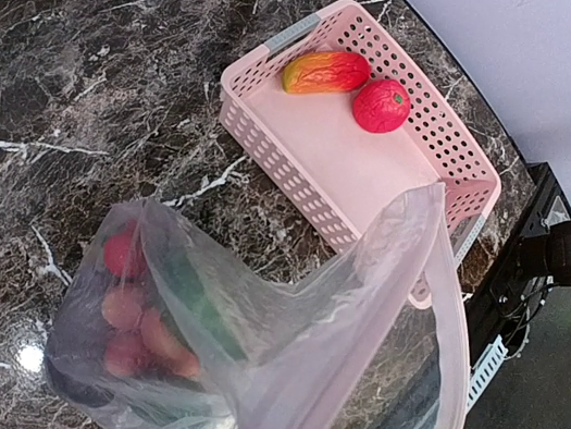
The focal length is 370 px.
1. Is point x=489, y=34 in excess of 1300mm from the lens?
No
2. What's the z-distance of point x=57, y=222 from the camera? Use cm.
32
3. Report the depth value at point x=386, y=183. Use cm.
45
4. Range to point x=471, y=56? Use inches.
23
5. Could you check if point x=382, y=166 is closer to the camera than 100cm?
Yes
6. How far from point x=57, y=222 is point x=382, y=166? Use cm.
37
